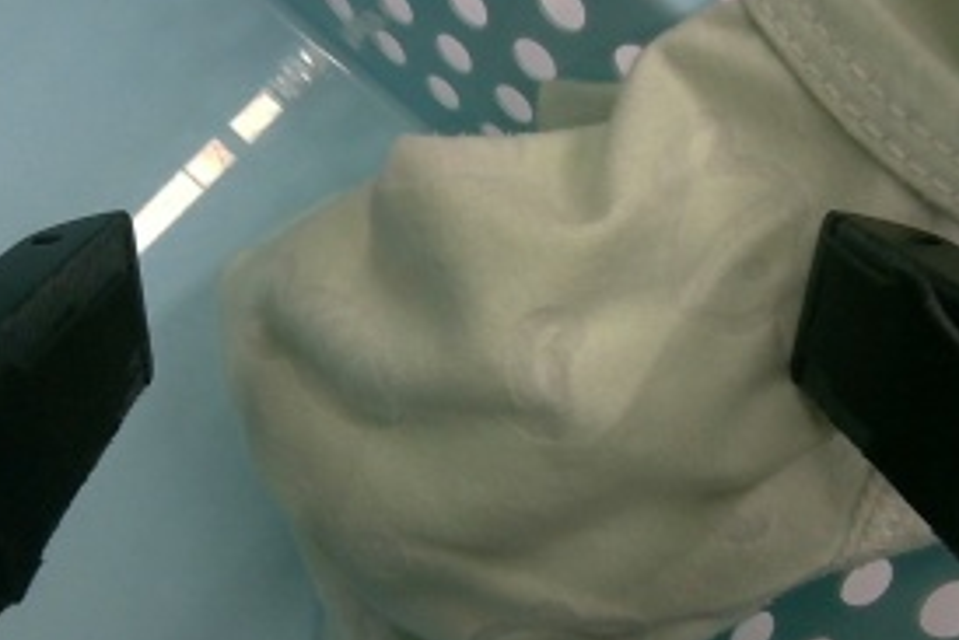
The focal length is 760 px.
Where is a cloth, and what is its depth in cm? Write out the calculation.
Pixel: (554, 382)
Opposite edges: (642, 54), (881, 553)
Size in the image = sqrt((881 - 642)**2 + (553 - 54)**2) = 553 px
True size ~ 7.0 cm
Depth = focal length * true size / size in the image = 760 * 7.0 / 553 = 9.6 cm
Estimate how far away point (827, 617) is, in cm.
11.4
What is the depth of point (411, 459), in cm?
10.2
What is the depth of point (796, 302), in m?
0.09
